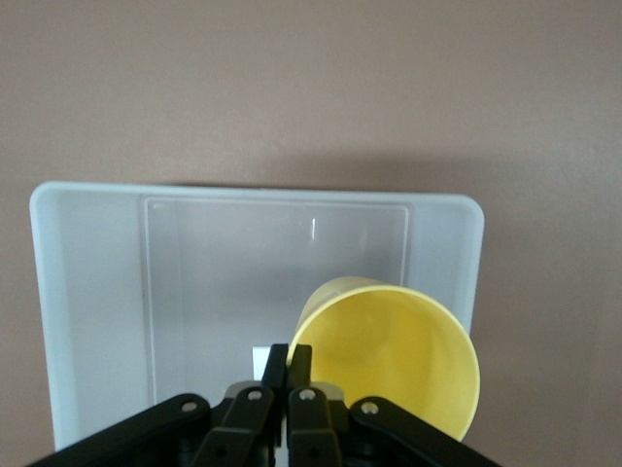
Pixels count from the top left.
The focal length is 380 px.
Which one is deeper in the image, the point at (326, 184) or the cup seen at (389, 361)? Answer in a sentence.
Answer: Of the cup seen at (389, 361) and the point at (326, 184), the one farther from the camera is the point at (326, 184).
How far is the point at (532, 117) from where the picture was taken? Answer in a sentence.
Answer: The point at (532, 117) appears at a camera distance of 29 centimetres.
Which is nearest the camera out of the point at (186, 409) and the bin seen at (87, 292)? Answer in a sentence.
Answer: Between the point at (186, 409) and the bin seen at (87, 292), the one more in the foreground is the point at (186, 409).
